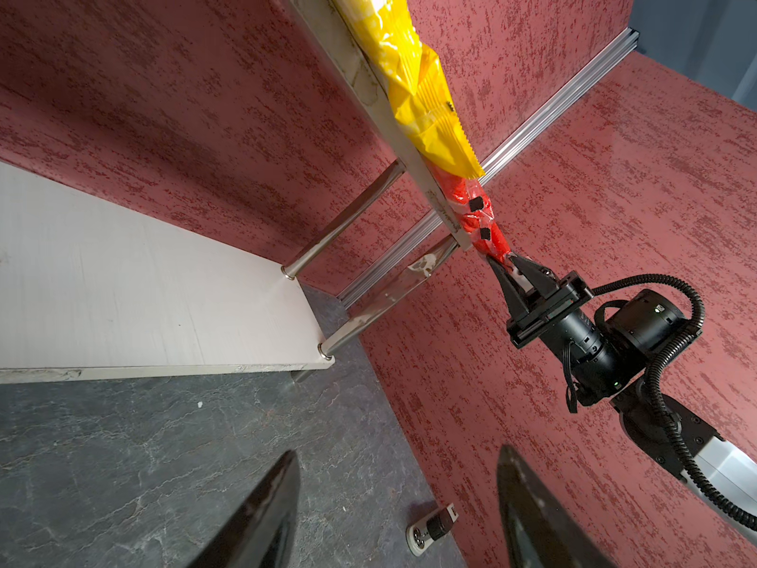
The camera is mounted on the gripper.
From fingertips to the yellow pack, what's the distance? Report lengths in mm. No need to be exact. Leave out the unit.
=> 149
